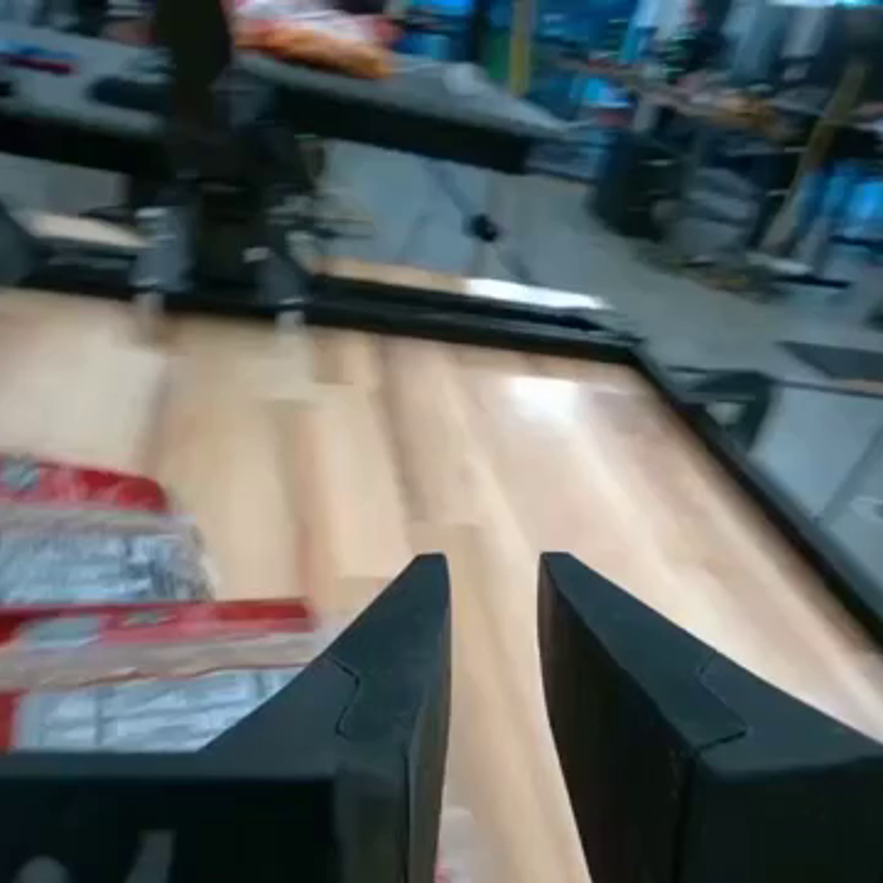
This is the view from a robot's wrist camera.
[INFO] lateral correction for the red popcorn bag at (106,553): left
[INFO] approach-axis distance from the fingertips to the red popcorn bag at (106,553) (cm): 20.5
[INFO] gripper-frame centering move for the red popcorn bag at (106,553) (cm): left by 14.6; down by 10.5
